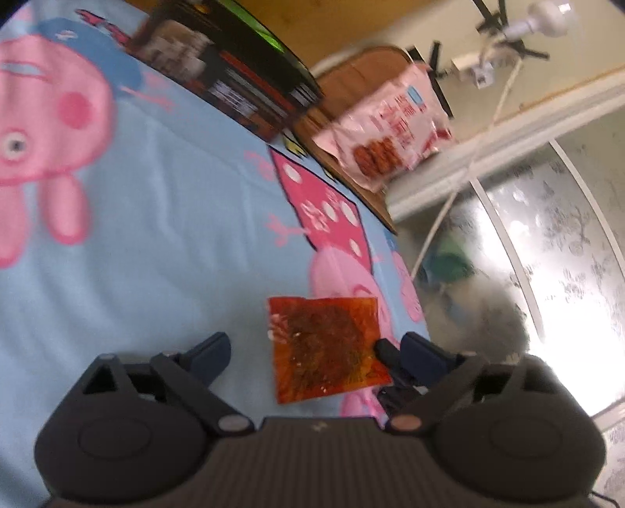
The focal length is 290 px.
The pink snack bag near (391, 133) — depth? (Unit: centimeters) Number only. 43.9
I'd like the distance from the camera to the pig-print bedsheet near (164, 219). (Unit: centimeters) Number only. 14.6
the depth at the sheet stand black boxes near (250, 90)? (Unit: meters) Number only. 0.237
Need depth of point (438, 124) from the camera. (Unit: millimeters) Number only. 471
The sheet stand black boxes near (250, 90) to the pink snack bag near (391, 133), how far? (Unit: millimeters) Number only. 279
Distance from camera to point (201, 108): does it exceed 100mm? yep
